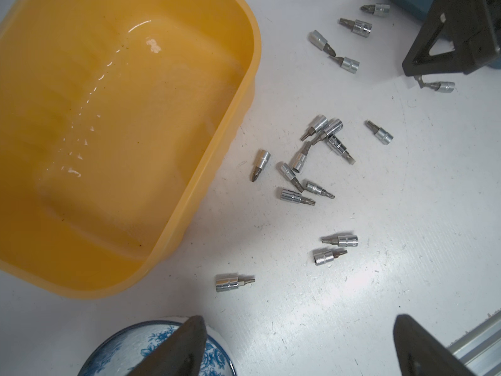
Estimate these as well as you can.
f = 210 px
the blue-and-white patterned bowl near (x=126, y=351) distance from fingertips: 16.2cm
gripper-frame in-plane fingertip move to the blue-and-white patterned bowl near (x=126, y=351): 12.5cm to the left and 9.5cm down
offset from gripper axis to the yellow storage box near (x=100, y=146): 18.1cm to the left and 3.3cm up
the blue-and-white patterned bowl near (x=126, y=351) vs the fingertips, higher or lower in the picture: lower
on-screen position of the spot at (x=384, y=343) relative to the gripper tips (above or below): below
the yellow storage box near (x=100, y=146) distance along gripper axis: 14.6cm
